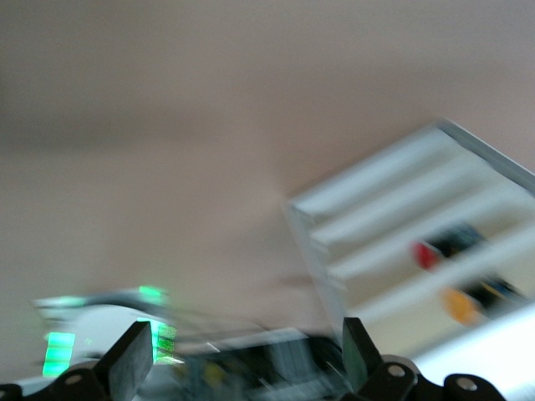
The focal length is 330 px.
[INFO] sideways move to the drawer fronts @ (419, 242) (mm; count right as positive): 202
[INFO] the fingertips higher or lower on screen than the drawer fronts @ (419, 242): lower
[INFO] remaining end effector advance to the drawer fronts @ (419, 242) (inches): 9.9
